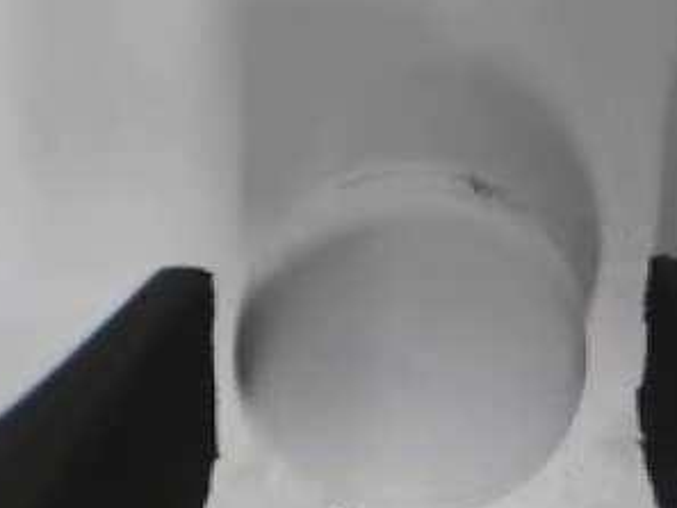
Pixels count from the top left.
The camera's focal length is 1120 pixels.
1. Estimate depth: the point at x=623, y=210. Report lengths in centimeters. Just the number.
12.5
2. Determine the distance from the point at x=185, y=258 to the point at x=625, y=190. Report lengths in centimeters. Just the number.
5.5
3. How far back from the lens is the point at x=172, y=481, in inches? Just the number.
4.3
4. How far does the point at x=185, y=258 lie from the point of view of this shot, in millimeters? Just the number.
142
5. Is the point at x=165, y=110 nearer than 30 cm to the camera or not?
yep
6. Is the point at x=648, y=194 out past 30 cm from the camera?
nope
